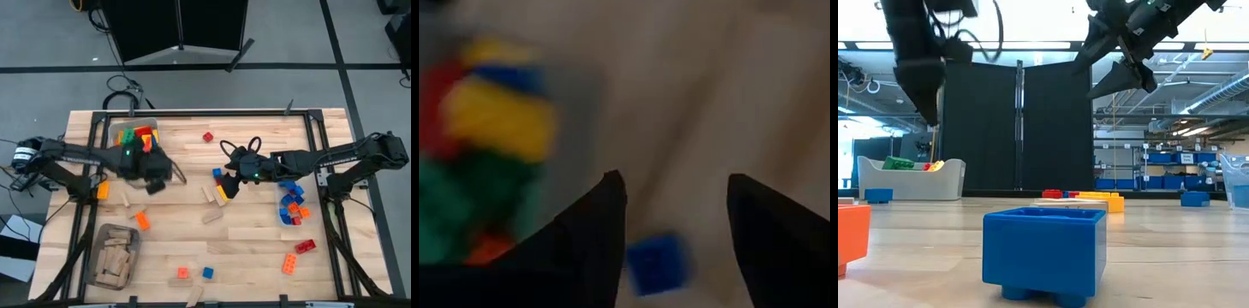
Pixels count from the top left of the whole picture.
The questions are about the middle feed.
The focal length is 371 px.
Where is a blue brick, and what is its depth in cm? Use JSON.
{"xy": [656, 261], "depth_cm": 23.1}
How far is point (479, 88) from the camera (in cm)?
22.0
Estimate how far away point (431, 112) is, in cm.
24.5
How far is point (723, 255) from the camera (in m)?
0.235
